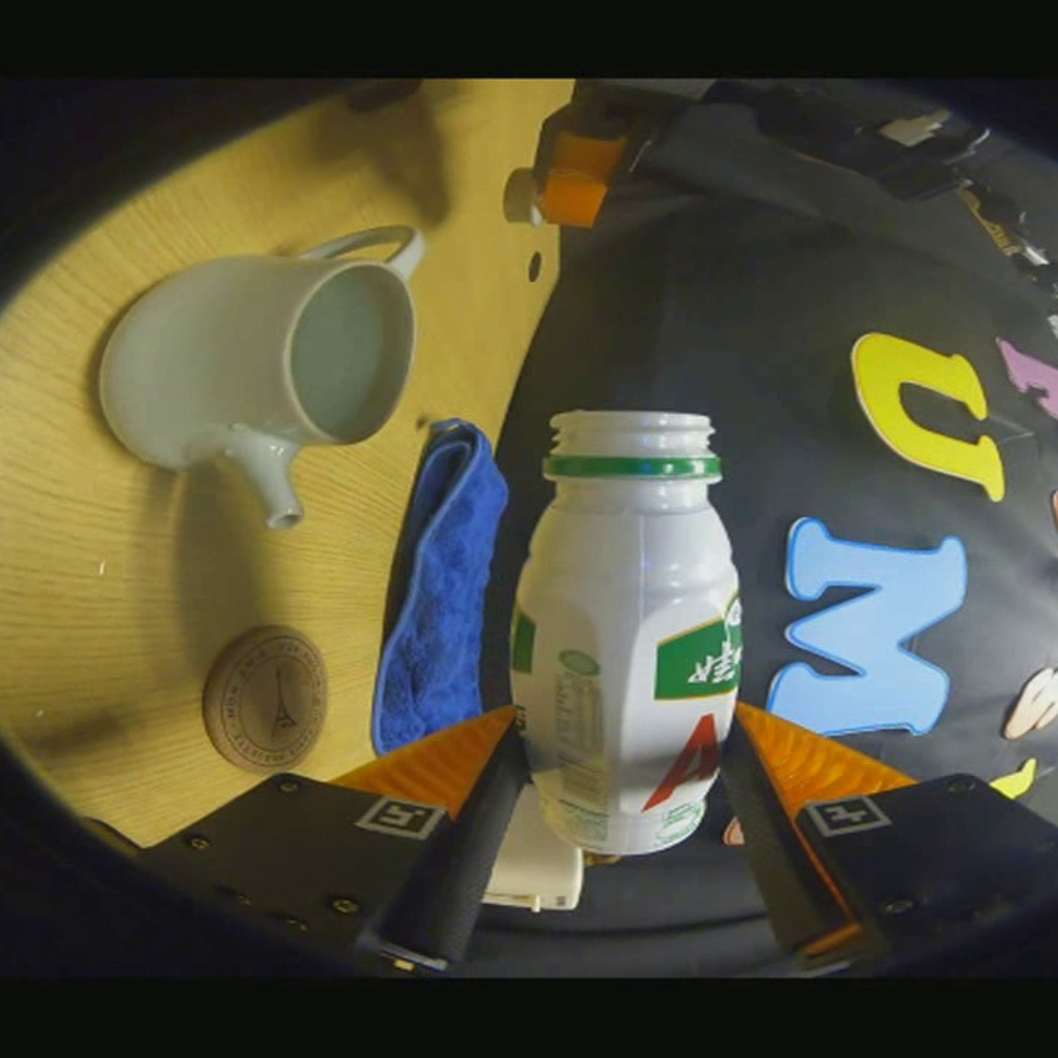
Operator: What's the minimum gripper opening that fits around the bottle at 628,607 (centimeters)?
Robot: It measures about 6 centimeters.
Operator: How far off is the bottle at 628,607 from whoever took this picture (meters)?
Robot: Looks like 0.09 meters.
